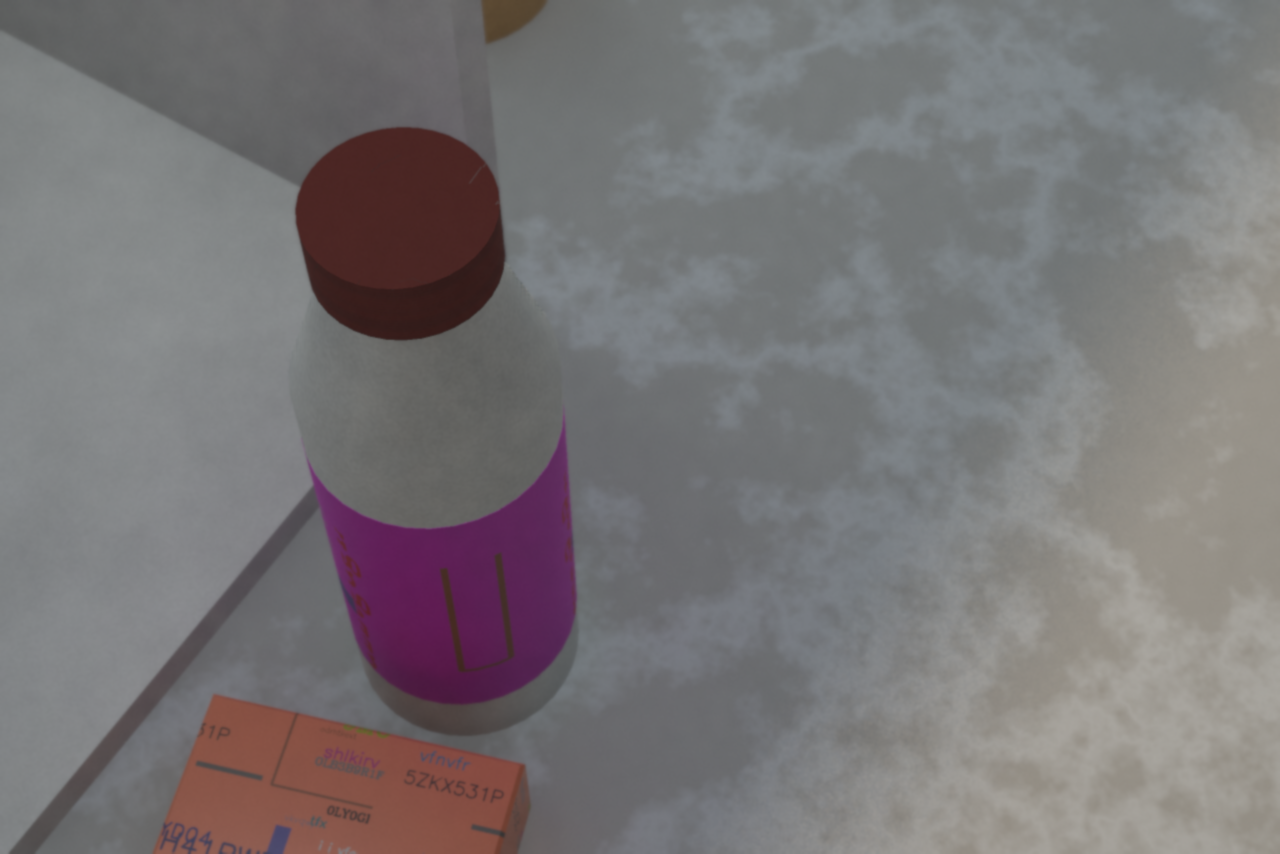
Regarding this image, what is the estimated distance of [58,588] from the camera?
1.391 feet

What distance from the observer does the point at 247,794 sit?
0.39 m

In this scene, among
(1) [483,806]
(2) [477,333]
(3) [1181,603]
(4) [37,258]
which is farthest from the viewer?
(4) [37,258]

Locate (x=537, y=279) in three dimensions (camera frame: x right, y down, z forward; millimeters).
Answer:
(-23, -33, 475)

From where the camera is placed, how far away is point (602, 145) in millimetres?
496

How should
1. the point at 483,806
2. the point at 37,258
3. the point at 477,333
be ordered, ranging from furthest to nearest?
the point at 37,258 → the point at 483,806 → the point at 477,333

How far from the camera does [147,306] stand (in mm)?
461

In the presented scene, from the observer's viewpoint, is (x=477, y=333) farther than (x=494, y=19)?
No

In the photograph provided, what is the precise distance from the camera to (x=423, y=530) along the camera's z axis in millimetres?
346

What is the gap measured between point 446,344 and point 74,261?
0.18 metres

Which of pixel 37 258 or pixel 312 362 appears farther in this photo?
pixel 37 258

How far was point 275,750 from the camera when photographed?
391 mm

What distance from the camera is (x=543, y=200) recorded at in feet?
1.60

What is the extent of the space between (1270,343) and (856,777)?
0.14 metres

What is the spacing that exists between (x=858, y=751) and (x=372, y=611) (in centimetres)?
10.2

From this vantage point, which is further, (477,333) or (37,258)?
(37,258)

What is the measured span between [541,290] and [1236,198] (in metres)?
0.16

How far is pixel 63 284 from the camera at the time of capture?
46.4 centimetres

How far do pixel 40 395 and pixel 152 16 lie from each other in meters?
0.09

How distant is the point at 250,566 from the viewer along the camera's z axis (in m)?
0.43

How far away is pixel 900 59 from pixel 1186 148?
2.79 inches

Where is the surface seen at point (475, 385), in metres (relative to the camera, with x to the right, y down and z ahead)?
(-0.025, -0.006, 0.325)

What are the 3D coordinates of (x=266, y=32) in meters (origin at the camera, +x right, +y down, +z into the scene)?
(-0.077, -0.081, 0.435)
